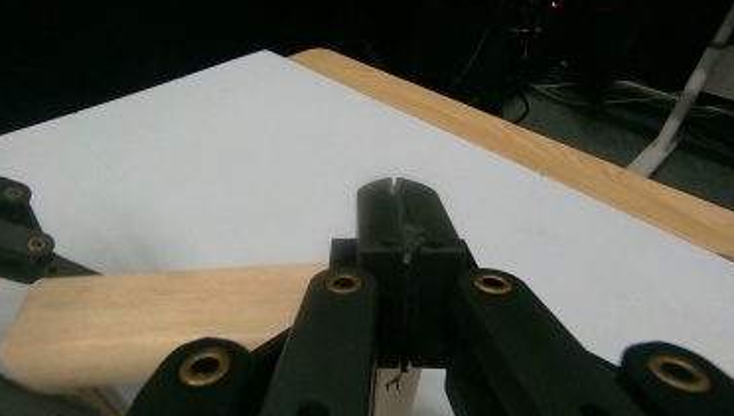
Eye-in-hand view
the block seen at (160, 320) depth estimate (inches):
4.5
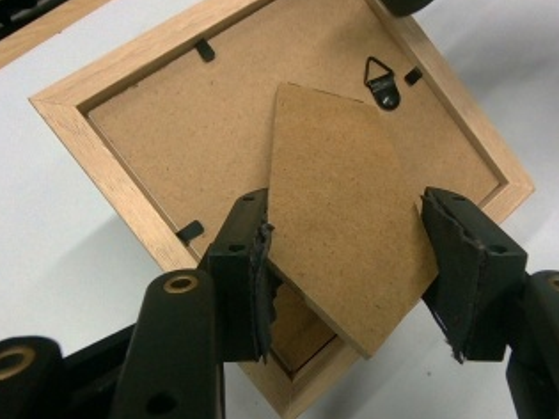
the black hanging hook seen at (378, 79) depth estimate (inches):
4.8
